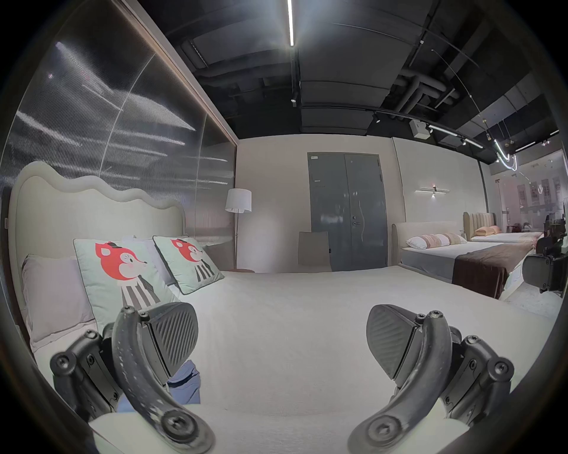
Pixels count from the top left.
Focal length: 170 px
Distance from camera to pixel x=429, y=236: does it exceed 5 meters?
=> No
what is distance of pixel x=327, y=261 to the camera
Give it in m.
=> 1.91 meters or so.
So how far away from us is pixel x=328, y=267 in this picture? Give it in m.
=> Looks like 1.81 meters.
Is pixel x=233, y=191 further away from the camera than pixel x=270, y=118?
=> No
Which one is more distant from the lens: pixel x=203, y=228 or pixel x=397, y=180?
=> Pixel x=397, y=180 is further.
How much distance lies between pixel x=327, y=261 and pixel x=270, y=118, point to point? Give it in m.
=> Best guess: 3.03 meters.
